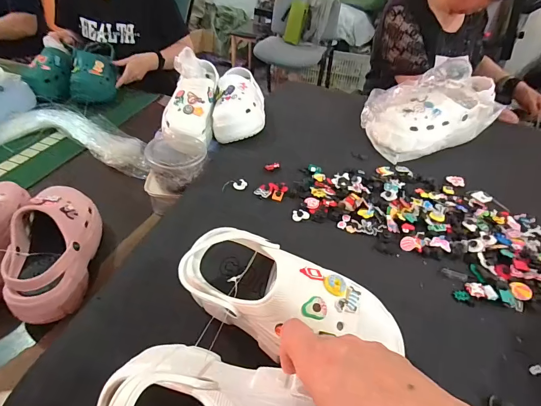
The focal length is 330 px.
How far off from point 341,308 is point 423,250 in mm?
262

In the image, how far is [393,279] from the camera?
0.487 metres

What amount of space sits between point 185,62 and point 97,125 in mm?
312

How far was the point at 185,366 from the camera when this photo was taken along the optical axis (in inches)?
11.05

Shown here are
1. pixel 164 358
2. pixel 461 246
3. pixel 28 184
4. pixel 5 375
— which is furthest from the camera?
pixel 28 184

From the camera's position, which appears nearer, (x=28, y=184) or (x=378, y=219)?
(x=378, y=219)

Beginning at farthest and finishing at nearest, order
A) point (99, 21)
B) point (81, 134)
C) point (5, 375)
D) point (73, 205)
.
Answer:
point (99, 21)
point (81, 134)
point (73, 205)
point (5, 375)

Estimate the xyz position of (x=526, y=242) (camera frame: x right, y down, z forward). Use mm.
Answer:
(422, 64, 550)

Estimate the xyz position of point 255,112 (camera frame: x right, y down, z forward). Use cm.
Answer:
(-3.2, -19.9, 74.2)

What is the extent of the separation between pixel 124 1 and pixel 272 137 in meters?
0.853

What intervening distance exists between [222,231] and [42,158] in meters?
0.662

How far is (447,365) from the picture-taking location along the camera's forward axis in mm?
396

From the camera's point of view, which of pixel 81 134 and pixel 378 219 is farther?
pixel 81 134

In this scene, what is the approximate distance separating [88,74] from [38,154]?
332 millimetres

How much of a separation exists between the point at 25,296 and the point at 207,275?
283 mm

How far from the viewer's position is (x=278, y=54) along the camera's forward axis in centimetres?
231.9

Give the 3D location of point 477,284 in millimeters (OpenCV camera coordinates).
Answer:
(293, 116, 476)

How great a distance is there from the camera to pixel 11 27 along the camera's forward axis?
1.202m

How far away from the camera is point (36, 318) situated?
47.9cm

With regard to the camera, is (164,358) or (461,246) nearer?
(164,358)

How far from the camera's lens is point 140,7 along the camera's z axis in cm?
117.6

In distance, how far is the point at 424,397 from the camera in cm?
17.2

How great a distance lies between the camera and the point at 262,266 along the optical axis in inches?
15.32
